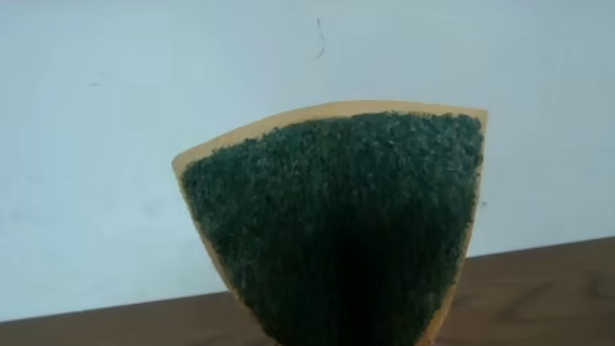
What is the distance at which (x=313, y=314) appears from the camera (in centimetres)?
7.8

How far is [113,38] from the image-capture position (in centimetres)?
40.4

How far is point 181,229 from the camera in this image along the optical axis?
1.678ft

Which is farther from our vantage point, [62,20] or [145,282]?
[145,282]

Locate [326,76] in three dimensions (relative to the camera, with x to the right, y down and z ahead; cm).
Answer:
(2.0, -9.1, 44.5)

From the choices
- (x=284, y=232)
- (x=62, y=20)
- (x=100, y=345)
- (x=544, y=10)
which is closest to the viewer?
(x=284, y=232)

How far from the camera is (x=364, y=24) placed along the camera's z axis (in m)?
0.426

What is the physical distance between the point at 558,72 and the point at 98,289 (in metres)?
0.569

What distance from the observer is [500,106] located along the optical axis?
49.1 centimetres

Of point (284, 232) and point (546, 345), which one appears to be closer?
point (284, 232)

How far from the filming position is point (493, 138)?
0.512 metres

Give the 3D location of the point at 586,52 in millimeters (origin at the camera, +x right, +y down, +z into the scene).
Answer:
(304, -131, 475)

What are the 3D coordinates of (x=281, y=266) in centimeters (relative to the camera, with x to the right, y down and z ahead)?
(-0.4, 1.6, 8.0)

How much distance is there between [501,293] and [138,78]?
0.480 meters

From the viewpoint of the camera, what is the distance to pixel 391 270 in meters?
0.079

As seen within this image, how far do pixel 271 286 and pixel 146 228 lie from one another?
45.6cm

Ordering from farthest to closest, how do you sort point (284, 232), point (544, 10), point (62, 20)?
point (544, 10) → point (62, 20) → point (284, 232)

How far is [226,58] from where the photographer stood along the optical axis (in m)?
0.423

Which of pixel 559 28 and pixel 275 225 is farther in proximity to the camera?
pixel 559 28

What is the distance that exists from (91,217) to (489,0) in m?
0.450

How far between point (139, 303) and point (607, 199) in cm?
63.3

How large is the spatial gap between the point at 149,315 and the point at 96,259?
3.53 inches

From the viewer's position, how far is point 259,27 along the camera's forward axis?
16.31 inches
